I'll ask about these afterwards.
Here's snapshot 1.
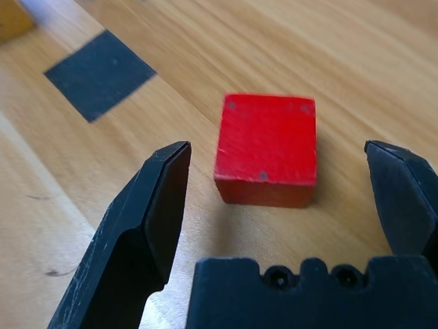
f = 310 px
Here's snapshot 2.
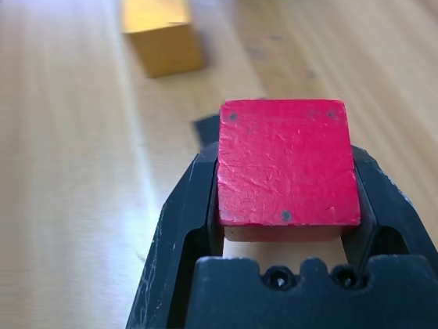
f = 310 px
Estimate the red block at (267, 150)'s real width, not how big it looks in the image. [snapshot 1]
1.5 inches
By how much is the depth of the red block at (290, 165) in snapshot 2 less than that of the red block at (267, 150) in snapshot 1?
1.1 inches
